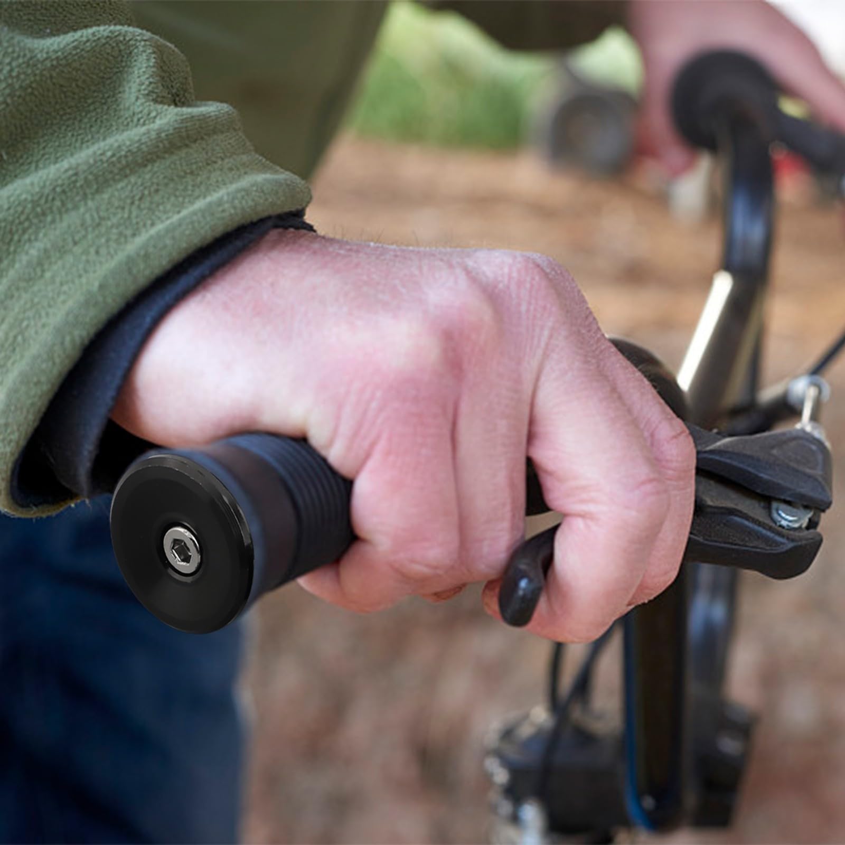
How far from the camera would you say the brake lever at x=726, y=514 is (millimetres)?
about 469 mm
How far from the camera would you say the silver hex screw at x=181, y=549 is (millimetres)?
about 423 mm
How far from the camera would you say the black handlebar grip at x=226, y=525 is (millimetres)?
about 408 mm
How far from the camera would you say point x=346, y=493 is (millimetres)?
about 433 mm
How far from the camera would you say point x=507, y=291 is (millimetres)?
about 440 mm
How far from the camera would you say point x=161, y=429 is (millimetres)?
about 445 mm
